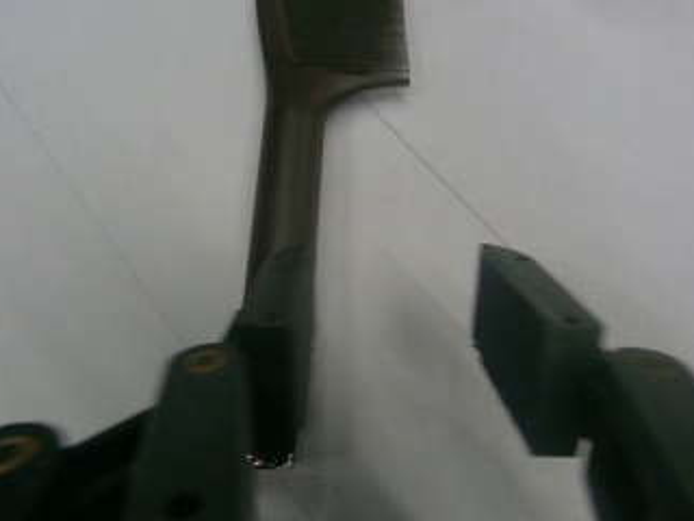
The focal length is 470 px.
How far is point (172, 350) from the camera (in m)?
0.14
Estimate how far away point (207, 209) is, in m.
0.15
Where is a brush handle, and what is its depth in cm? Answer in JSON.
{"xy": [285, 226], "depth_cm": 13.8}
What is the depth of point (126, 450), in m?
0.06
